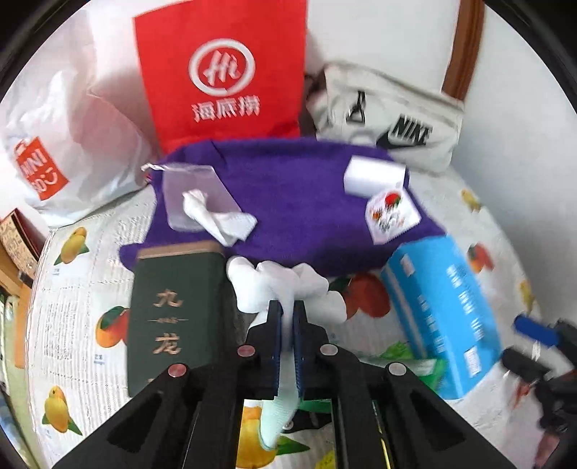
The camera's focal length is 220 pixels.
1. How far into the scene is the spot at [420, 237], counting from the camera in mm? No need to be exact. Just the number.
221
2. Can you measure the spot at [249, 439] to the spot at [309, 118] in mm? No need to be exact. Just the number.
481
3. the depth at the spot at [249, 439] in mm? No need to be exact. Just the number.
133
